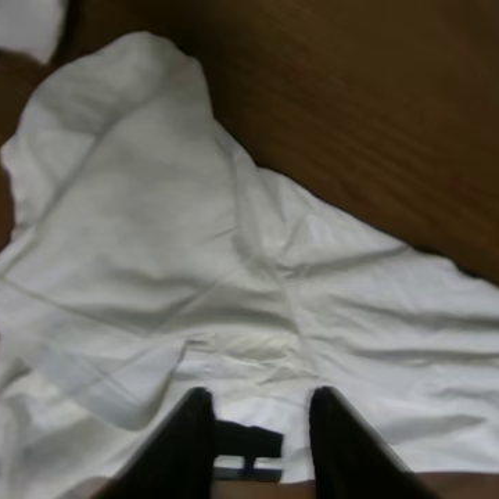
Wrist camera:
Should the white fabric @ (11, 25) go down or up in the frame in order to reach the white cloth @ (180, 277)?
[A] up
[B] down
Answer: [B]
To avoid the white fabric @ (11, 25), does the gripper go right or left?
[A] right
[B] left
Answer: [A]
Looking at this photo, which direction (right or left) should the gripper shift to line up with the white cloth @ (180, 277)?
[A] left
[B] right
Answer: [A]
